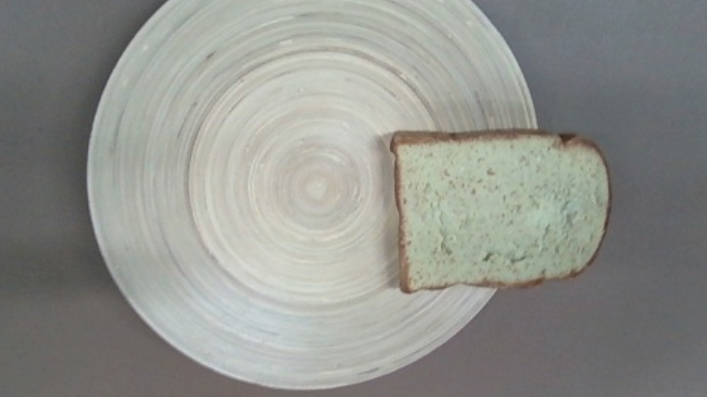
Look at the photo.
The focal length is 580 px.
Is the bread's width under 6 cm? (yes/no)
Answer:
No
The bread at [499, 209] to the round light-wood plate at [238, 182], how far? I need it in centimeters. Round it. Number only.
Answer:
18
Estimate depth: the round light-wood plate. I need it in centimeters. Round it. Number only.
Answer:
40
